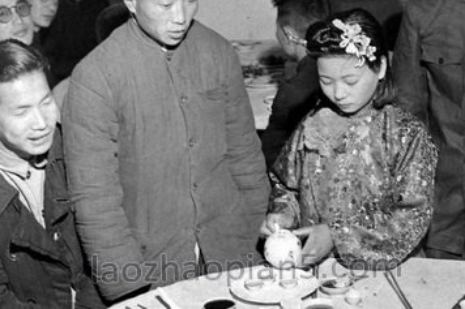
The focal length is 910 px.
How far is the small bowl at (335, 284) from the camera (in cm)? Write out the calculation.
Edges: (319, 287), (352, 284)
Real size ~ 9.8 cm
Apparent size = sqrt((352 - 319)**2 + (287 - 284)**2) = 33 px
Distance = focal length * real size / apparent size = 910 * 9.8 / 33 = 270.2 cm
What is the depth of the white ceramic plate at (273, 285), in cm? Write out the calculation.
Edges: (228, 283), (316, 290)
Real size ~ 26.0 cm
Apparent size = sqrt((316 - 228)**2 + (290 - 283)**2) = 88 px
Distance = focal length * real size / apparent size = 910 * 26.0 / 88 = 268.9 cm
